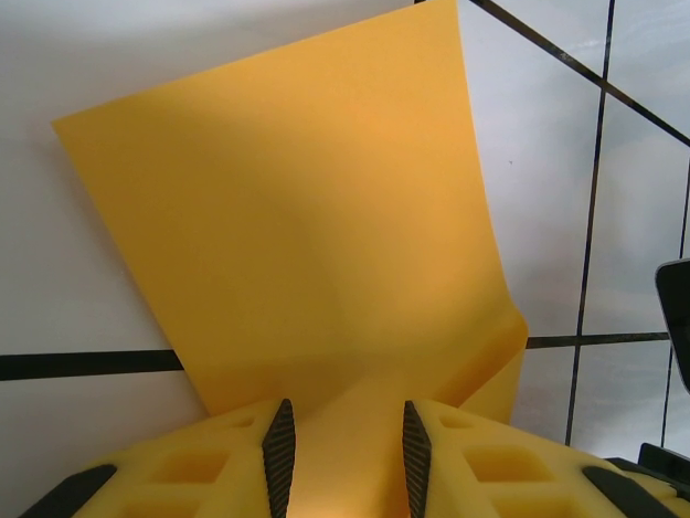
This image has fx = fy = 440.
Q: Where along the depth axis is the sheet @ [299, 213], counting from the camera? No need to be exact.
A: 9cm.
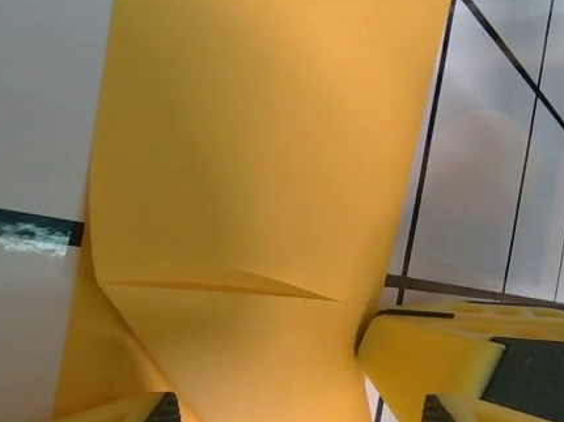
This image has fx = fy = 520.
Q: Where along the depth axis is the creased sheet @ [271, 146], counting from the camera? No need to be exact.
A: 11cm.
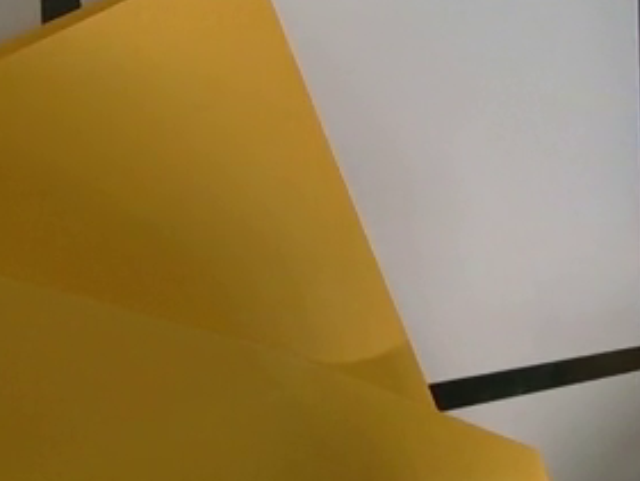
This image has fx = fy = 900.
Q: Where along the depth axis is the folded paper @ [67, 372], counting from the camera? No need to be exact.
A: 8cm.
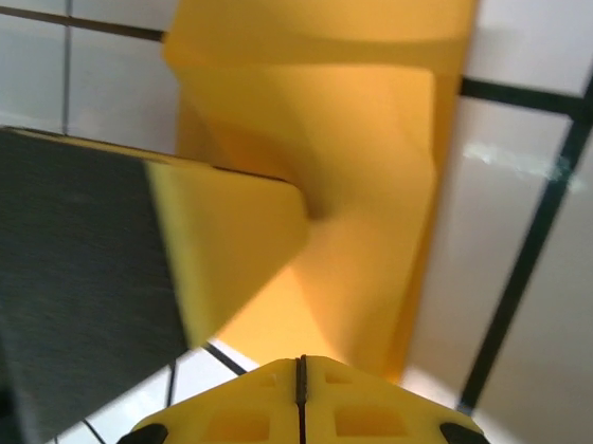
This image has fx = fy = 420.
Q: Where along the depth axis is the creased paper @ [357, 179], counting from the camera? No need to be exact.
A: 10cm.
